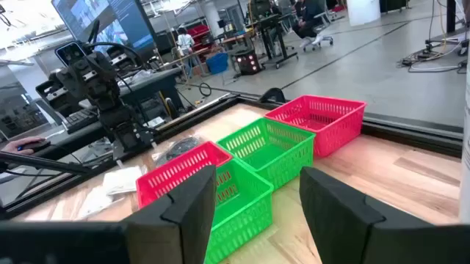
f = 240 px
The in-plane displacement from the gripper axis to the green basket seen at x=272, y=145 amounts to 0.06m right and 0.14m down.
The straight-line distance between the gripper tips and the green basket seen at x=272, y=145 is 0.37m.
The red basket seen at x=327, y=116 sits 0.40m from the gripper's fingertips.
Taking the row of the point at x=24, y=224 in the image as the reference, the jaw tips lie above it.
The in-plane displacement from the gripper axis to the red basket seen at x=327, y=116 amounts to 0.17m right and 0.08m down.
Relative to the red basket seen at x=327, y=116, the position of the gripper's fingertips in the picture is lower.
